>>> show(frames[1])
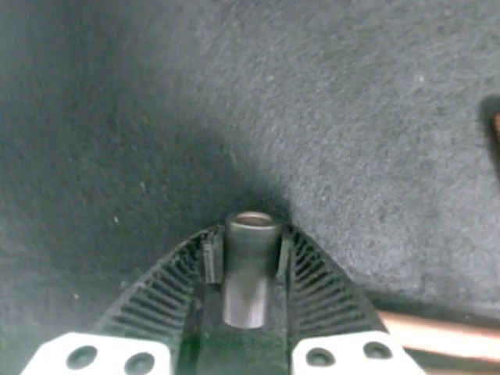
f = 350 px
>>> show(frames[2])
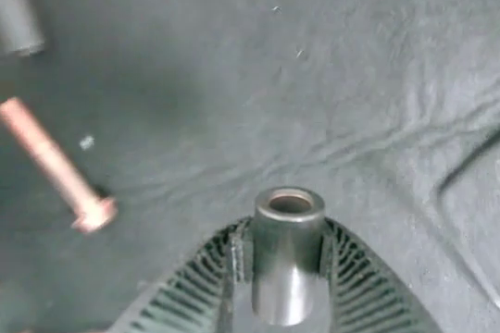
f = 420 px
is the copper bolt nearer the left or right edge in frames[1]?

Right

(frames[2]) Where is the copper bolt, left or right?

Left

